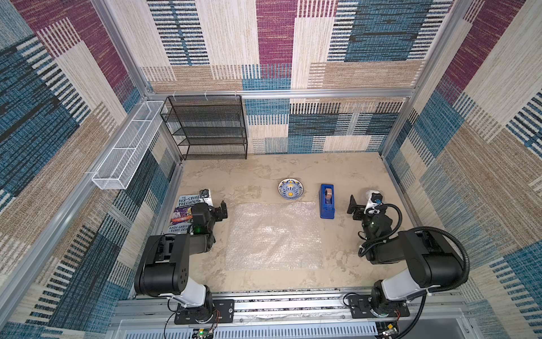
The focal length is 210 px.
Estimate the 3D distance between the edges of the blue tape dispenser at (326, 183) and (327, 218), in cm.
16.0
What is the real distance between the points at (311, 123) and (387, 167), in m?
0.525
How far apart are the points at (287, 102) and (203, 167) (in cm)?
57.0
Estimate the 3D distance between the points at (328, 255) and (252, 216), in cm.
36.9
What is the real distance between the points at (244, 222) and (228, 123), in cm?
52.2
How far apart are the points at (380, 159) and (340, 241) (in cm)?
58.2
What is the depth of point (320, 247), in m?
0.890
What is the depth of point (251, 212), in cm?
99.2
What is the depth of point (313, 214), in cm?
97.6
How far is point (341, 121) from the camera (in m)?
1.117
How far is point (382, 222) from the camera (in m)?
0.703
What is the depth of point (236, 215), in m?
0.970
